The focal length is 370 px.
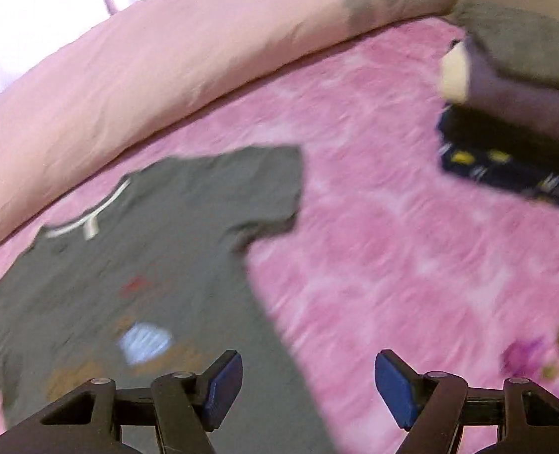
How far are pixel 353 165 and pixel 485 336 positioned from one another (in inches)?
11.37

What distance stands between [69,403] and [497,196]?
50.2cm

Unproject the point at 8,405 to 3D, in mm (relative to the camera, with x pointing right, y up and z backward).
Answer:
(-413, -246, -399)

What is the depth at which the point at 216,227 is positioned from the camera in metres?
0.493

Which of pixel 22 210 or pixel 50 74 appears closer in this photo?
pixel 22 210

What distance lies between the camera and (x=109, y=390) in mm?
80

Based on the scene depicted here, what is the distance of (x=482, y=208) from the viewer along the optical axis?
428 millimetres

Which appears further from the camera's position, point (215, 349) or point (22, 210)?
point (22, 210)

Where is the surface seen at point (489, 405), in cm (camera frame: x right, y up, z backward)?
(5.3, -4.4, -7.6)

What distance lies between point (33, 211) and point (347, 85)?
2.033 ft

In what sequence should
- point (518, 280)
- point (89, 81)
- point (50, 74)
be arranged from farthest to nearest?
point (50, 74), point (89, 81), point (518, 280)

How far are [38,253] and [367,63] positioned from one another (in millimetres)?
706

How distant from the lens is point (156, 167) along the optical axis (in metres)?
0.597

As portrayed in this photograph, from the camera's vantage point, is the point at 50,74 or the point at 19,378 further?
the point at 50,74

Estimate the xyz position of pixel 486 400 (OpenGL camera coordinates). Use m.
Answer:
(0.052, -0.043, -0.077)

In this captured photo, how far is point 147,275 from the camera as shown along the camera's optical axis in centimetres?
47.3

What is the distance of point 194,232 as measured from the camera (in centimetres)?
49.7

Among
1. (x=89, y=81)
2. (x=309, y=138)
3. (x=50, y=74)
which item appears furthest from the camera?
(x=50, y=74)

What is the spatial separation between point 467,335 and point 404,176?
0.232 meters

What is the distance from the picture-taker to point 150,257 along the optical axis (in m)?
0.490

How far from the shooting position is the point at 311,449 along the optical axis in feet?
1.010

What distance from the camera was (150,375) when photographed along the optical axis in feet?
1.268

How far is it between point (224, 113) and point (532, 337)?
592 millimetres
